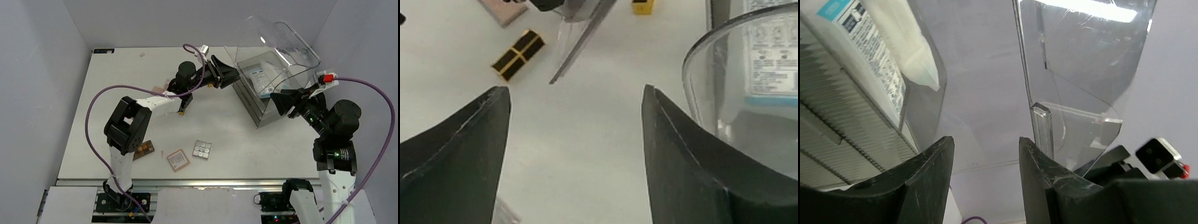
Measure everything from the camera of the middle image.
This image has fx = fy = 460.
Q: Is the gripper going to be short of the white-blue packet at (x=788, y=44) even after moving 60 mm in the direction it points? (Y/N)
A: Y
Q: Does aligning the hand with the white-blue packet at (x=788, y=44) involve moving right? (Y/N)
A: Y
